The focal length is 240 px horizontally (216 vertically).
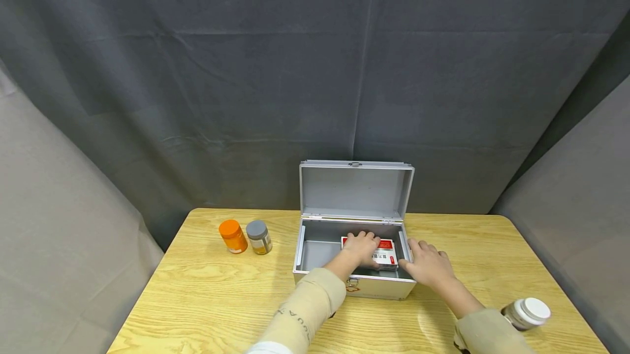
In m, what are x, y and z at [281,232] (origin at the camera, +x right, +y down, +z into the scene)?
(-0.076, 0.188, 0.721)

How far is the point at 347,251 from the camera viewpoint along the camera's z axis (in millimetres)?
496

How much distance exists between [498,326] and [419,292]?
8.37 inches

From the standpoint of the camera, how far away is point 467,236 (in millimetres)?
674

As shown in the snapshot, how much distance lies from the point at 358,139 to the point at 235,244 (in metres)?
0.440

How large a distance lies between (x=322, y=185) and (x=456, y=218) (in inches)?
17.50

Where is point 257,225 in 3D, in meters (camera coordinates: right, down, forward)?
(-0.126, 0.140, 0.613)

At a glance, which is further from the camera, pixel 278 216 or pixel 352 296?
pixel 278 216

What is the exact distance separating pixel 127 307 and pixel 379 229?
25.42 inches

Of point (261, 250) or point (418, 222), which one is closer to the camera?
point (261, 250)

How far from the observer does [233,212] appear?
79.8 centimetres

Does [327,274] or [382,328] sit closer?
[327,274]

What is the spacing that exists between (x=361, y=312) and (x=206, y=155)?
573mm

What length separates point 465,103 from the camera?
0.504 metres

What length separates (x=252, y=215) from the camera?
0.781 metres

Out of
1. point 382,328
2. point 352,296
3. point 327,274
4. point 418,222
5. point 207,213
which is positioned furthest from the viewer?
point 207,213

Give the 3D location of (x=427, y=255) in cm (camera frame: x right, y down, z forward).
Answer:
(24.5, 17.9, 48.7)

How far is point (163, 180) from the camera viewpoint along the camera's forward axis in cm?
68.9

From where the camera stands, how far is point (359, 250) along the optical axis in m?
0.500

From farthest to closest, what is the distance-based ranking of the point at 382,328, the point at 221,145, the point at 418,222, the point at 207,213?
the point at 207,213, the point at 418,222, the point at 221,145, the point at 382,328

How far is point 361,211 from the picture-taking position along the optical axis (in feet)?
1.999

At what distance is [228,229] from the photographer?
0.613 m

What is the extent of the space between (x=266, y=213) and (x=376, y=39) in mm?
590
